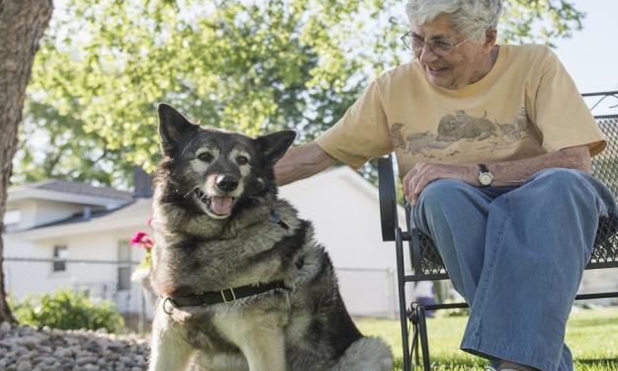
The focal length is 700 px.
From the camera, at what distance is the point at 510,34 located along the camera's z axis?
12.9 m

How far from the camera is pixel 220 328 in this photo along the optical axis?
2.99 metres

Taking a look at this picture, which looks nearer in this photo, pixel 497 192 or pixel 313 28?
pixel 497 192

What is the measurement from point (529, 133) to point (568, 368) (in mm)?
1035

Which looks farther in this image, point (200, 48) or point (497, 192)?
point (200, 48)

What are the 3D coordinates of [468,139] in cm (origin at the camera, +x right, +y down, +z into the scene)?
(71, -21, 316)

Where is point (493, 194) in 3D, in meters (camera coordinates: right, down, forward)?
(0.73, 0.04, 2.82)

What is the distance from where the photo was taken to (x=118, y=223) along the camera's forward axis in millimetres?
23374

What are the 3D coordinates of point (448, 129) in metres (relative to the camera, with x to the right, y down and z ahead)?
(0.63, -0.25, 3.20)

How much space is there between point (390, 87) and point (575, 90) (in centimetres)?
80

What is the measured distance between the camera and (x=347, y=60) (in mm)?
12928

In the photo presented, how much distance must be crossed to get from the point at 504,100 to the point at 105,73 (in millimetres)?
10748

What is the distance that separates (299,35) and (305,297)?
1010 centimetres

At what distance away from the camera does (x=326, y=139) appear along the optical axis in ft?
11.5

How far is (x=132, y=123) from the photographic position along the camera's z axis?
1267 cm

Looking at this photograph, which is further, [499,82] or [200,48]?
[200,48]

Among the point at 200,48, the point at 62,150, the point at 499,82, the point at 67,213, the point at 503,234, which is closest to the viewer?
the point at 503,234

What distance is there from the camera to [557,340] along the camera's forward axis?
235 centimetres

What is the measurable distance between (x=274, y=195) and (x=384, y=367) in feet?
3.22

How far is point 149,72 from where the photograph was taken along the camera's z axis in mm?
12333

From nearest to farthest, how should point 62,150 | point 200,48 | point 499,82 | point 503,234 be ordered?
point 503,234
point 499,82
point 200,48
point 62,150

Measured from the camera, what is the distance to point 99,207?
98.3ft

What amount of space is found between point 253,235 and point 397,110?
2.94ft
